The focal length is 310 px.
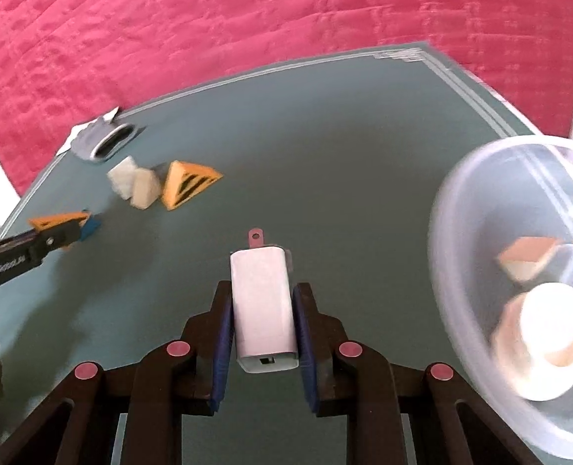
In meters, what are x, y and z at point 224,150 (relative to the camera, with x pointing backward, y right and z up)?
(-0.322, -0.067, 0.089)

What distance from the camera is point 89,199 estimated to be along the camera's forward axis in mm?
333

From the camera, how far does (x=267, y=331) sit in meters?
0.099

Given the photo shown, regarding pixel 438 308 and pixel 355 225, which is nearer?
pixel 438 308

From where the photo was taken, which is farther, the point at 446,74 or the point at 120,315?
the point at 446,74

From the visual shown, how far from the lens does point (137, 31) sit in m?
0.445

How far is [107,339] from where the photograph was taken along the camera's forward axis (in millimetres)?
187

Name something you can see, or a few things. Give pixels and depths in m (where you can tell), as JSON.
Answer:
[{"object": "white plug adapter", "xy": [264, 307], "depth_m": 0.103}, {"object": "clear plastic bowl", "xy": [470, 222]}]

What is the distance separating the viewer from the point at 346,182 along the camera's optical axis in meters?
0.245

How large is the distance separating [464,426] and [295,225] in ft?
0.601

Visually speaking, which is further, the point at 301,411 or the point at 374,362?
the point at 301,411

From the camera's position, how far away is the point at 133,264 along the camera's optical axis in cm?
23.4

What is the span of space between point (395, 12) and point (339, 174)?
0.418 m

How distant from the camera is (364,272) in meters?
0.185

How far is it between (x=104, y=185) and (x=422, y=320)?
1.250ft

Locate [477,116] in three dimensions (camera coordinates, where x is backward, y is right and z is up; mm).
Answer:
(-266, 209, 119)

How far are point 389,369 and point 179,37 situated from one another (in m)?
0.605

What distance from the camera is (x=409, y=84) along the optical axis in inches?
13.45
